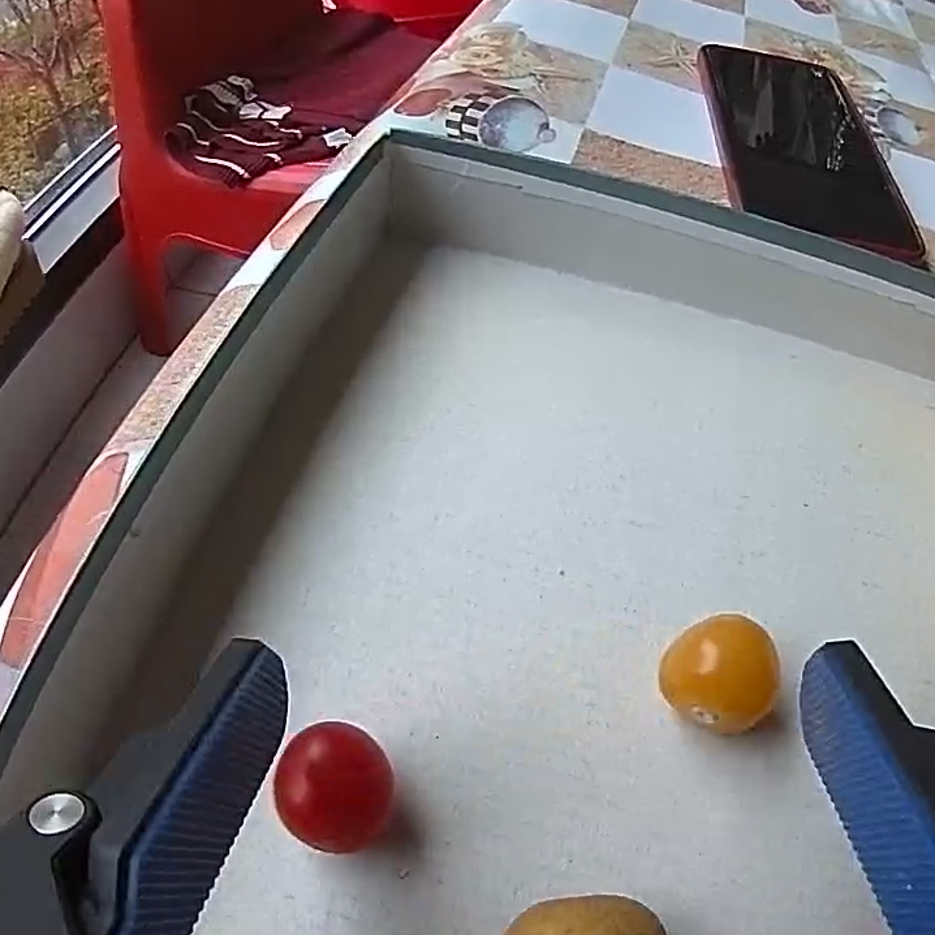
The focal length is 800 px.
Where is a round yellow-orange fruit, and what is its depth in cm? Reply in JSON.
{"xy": [718, 671], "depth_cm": 14.6}
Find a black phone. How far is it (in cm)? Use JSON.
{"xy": [805, 159], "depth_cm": 30.1}
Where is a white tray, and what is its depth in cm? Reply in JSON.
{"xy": [522, 418], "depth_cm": 20.3}
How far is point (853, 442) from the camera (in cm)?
21.2
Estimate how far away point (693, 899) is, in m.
0.132
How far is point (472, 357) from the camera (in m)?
0.214
